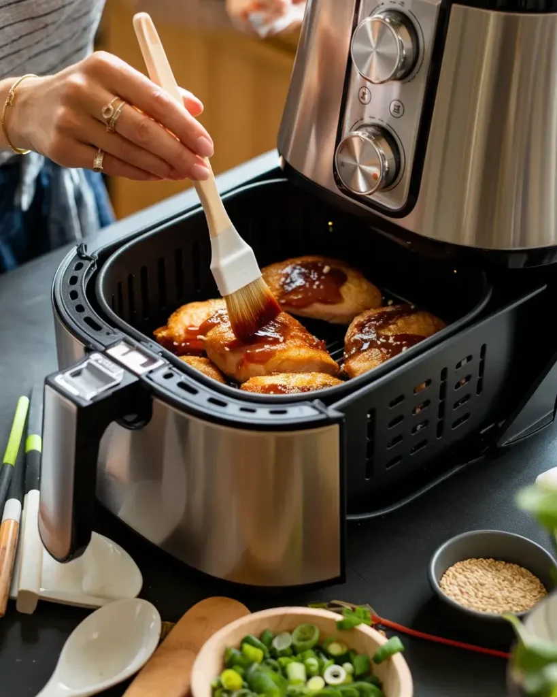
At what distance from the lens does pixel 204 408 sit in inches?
29.4

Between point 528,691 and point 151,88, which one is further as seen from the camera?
point 151,88

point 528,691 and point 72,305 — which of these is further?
point 72,305

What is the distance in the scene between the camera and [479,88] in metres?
0.77

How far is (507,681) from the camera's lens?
2.35 feet

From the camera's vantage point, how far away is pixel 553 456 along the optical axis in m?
0.97

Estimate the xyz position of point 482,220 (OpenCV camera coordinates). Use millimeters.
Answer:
(179, -112, 815)

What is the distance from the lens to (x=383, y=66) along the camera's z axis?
80 centimetres

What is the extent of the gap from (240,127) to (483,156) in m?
1.53

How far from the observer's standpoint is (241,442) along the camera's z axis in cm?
74

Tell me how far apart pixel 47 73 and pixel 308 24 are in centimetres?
58

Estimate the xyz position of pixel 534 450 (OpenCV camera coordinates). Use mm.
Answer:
(269, 107, 975)

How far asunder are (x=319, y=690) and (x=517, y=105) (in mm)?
496

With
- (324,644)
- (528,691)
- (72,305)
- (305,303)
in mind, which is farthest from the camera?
(305,303)

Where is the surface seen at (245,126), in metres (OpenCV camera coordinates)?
(-0.08, -0.53, 2.24)

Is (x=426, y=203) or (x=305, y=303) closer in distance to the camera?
(x=426, y=203)

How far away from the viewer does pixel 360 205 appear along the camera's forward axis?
900 millimetres

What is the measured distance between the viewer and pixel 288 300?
1049mm

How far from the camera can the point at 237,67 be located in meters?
2.16

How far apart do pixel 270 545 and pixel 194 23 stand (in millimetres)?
1684

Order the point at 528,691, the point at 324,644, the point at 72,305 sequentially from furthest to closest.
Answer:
the point at 72,305, the point at 324,644, the point at 528,691

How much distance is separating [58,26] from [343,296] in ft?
2.07

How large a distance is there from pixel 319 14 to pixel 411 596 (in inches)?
21.6
